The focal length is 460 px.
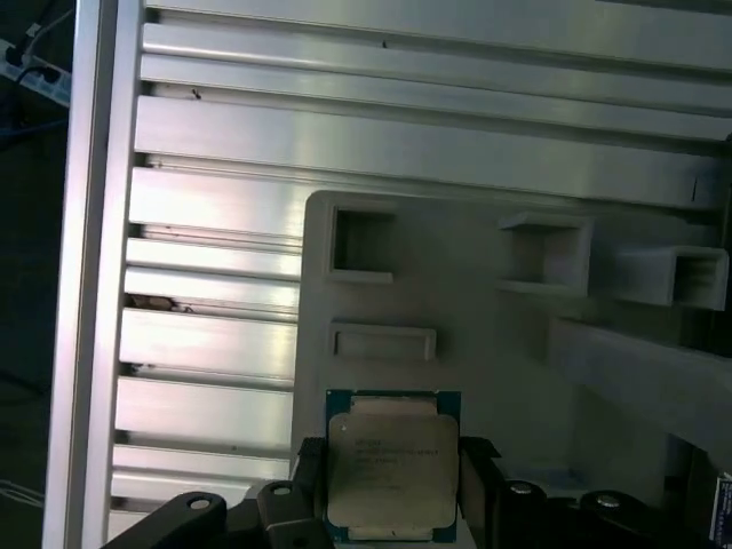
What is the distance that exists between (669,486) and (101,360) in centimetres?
33.6

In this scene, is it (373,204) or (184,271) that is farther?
(184,271)

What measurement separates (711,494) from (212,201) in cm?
32.4

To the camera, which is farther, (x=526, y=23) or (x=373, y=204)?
(x=526, y=23)

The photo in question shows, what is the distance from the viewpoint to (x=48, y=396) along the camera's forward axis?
1071mm

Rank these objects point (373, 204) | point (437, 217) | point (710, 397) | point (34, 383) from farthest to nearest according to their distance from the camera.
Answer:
1. point (34, 383)
2. point (437, 217)
3. point (373, 204)
4. point (710, 397)

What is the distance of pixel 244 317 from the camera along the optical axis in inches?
10.16

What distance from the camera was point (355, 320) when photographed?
0.25 m

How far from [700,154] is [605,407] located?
156 millimetres

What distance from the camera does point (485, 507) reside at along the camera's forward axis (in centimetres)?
11.7

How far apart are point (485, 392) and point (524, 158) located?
0.13 metres

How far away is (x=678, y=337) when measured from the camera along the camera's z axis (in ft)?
0.84

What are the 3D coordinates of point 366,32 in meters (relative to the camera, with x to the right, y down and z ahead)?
(0.001, -0.139, 0.251)

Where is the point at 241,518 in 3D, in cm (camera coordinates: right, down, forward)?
(-2.8, 5.5, 10.4)

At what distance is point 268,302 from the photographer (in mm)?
257

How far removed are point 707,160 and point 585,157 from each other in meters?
0.07

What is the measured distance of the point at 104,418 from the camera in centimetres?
25.7

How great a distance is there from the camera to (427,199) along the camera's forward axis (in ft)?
0.82

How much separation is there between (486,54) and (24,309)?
47.10 inches

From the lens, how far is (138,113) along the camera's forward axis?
25.0 cm

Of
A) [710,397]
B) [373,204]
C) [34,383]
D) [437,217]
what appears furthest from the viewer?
[34,383]

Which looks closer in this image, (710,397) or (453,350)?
(710,397)

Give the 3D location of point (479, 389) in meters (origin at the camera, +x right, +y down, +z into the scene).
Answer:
(0.065, 0.061, 0.254)
